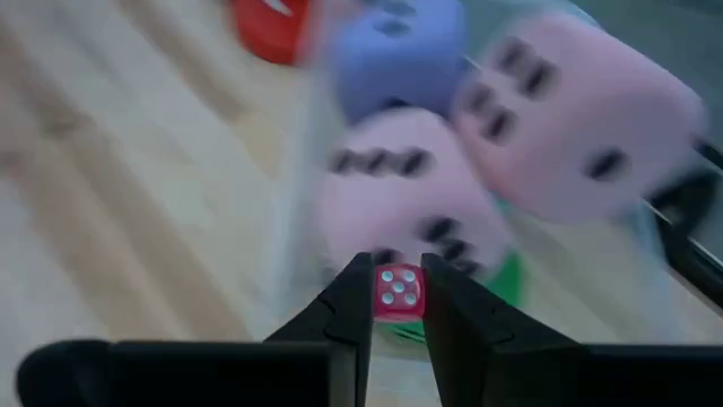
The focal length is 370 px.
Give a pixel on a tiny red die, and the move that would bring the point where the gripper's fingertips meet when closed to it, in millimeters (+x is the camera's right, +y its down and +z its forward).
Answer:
(398, 293), offset (-1, 6, -8)

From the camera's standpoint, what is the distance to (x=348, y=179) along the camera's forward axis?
18.8cm

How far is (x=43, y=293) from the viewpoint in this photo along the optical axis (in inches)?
11.34

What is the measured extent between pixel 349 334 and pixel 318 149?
31.7 cm

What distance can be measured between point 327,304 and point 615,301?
1.156 feet

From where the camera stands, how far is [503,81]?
19.1 centimetres

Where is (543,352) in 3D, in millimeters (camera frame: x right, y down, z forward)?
(22, 18, 45)

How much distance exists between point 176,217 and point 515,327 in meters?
0.323

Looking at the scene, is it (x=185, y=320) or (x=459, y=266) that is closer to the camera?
(x=459, y=266)

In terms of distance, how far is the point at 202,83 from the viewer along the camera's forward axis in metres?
0.389

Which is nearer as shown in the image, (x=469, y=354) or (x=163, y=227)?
(x=469, y=354)

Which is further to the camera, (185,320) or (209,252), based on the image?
(209,252)

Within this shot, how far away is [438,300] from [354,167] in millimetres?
115

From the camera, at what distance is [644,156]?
0.157m

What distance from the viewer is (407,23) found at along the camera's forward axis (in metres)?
0.231

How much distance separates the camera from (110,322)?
0.284 m

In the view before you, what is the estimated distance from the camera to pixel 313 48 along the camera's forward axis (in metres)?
0.406

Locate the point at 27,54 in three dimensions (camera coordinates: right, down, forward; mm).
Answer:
(-352, -158, 385)
